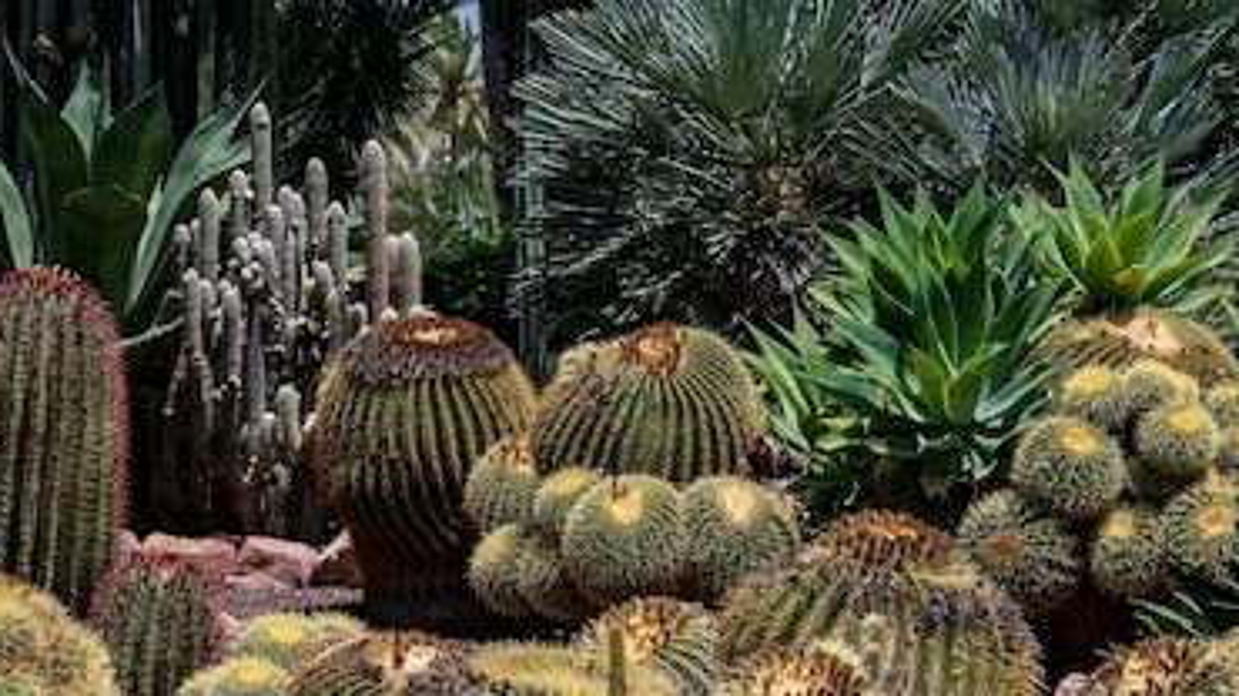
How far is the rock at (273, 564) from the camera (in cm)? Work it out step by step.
Endpoints: (238, 546), (314, 570)
Actual size ≈ 33.6 cm
Apparent size = √((314 − 238)² + (570 − 546)²) = 80 px
Focal length ≈ 3050 px
Distance from the camera = focal length × actual size ÷ apparent size = 3050 × 33.6 ÷ 80 = 1281.0 cm
